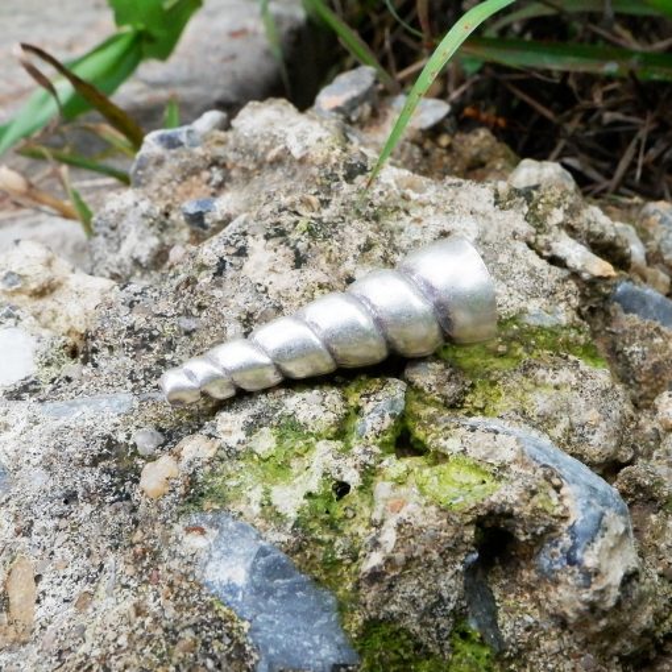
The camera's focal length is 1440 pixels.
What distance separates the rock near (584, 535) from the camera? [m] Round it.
around 0.16 m
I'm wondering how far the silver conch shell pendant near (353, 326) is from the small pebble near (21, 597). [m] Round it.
around 0.05 m
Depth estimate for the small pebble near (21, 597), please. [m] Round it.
around 0.17 m
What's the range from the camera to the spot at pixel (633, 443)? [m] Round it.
around 0.18 m
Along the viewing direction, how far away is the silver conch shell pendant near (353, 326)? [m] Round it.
around 0.17 m
